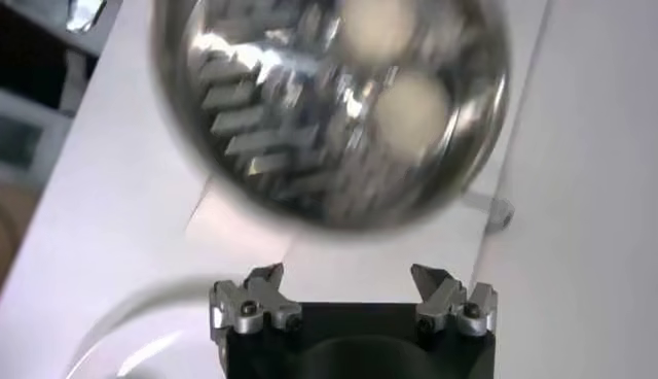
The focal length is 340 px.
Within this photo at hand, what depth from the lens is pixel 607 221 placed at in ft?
1.921

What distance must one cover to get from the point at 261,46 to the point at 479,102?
0.680 ft

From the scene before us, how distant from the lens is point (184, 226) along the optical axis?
43.6 cm

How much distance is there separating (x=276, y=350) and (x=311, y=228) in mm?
143

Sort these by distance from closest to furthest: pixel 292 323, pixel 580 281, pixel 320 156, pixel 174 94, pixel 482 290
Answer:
1. pixel 292 323
2. pixel 482 290
3. pixel 174 94
4. pixel 320 156
5. pixel 580 281

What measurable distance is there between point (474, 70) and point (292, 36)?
174 mm

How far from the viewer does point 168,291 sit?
430mm

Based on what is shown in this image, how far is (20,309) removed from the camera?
1.288 feet

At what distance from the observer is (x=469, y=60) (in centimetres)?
31.1

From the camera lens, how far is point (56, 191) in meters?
0.405

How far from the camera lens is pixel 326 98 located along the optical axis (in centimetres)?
33.4

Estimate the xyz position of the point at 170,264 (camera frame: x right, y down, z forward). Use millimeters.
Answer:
(-210, 94, 431)

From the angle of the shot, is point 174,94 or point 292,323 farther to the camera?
point 174,94

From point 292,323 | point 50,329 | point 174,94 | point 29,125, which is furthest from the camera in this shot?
point 29,125

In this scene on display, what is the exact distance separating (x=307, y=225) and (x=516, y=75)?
1.593ft

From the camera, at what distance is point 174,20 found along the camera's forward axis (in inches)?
10.49

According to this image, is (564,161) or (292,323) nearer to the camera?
(292,323)

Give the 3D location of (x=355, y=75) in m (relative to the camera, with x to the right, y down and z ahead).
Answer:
(0.023, -0.116, 0.340)

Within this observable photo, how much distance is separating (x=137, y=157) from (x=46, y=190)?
4.25 inches

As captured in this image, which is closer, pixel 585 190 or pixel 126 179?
pixel 126 179

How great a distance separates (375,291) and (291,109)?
0.986 ft

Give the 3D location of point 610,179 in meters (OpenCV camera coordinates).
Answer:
(0.491, -0.020, 0.591)

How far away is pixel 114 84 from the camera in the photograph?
0.423 metres
